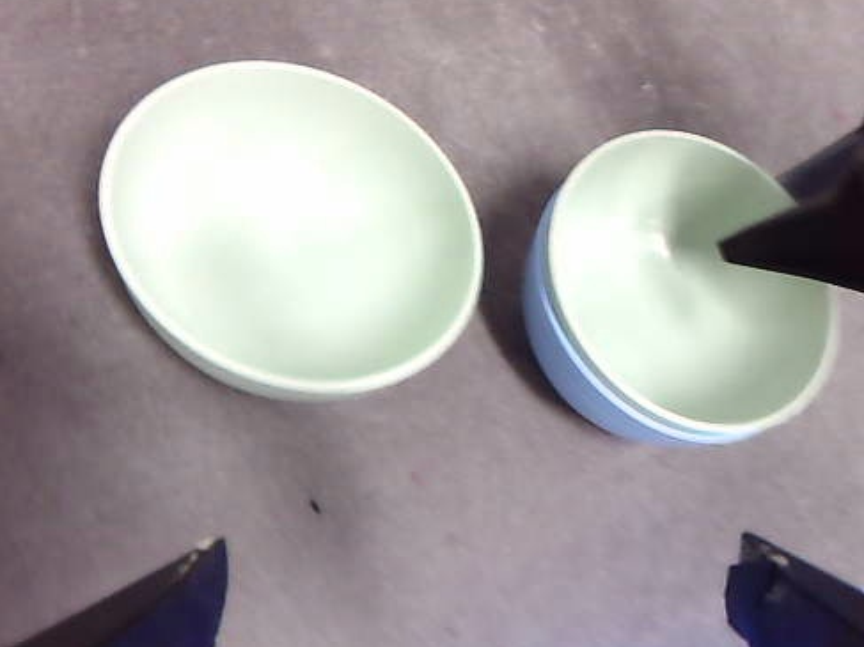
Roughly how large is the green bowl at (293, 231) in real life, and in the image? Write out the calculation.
Actual span ≈ 13.7 cm
Edges: (105, 230), (478, 230)
Apparent span = 478 - 105 = 373 px
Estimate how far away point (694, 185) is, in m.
0.40
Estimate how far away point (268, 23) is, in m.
0.39
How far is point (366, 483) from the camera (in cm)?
32.6
